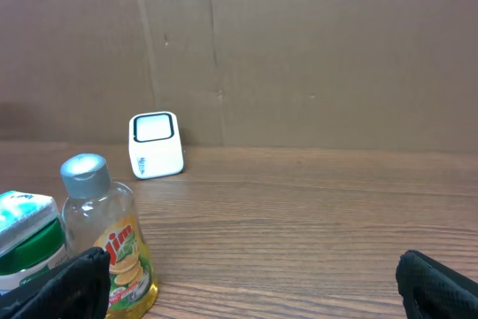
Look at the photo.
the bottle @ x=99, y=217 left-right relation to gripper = left
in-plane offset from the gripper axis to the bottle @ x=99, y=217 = 12.9 cm to the left / 6.5 cm down
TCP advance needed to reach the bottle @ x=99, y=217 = 11.4 cm
